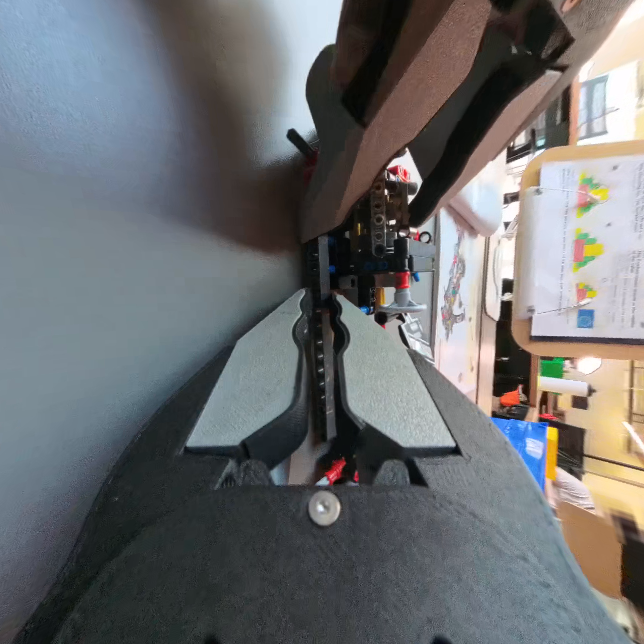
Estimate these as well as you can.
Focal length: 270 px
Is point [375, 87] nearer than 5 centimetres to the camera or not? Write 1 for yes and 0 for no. 0
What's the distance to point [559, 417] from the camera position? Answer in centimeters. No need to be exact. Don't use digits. Four hundred twenty-one centimetres.
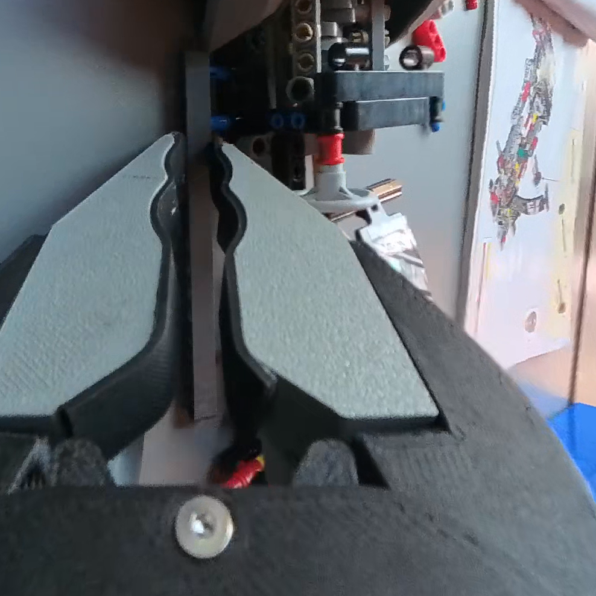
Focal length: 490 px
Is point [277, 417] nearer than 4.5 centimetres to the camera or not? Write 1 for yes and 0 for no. 0
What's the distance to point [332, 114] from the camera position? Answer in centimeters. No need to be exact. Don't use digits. Thirteen centimetres.
